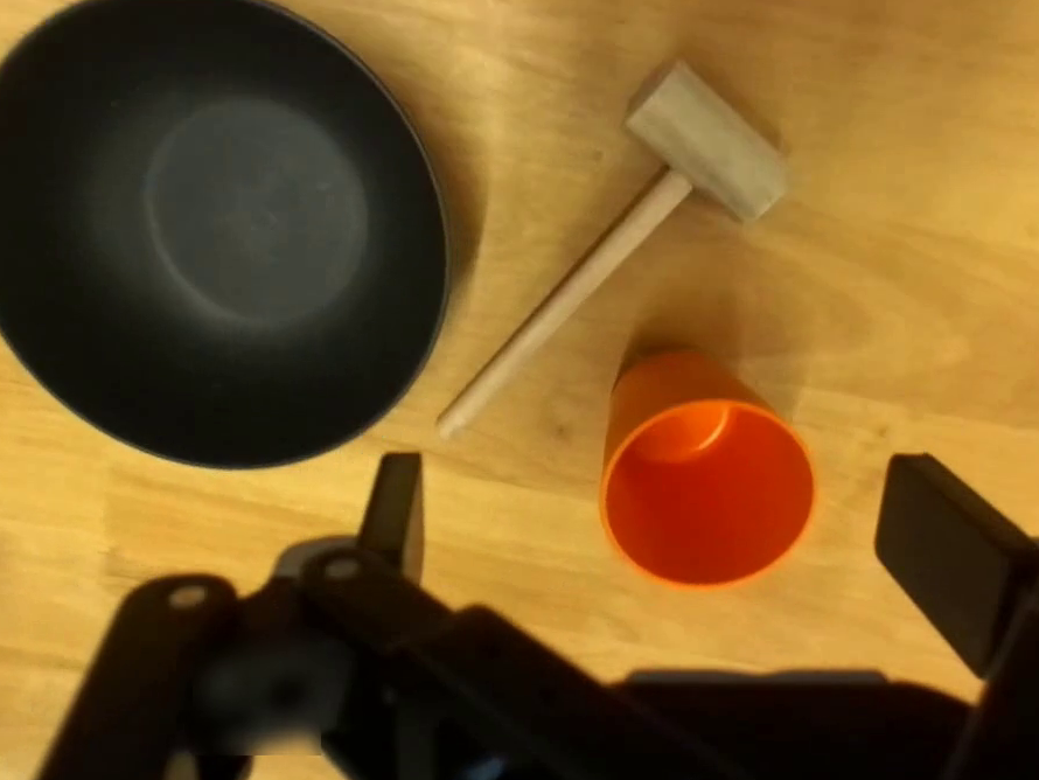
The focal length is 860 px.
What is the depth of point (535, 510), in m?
0.408
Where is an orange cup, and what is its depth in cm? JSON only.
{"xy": [709, 480], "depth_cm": 36.7}
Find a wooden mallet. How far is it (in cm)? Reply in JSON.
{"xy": [719, 157], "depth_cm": 31.2}
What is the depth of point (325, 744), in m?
0.115
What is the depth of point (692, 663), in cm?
44.0
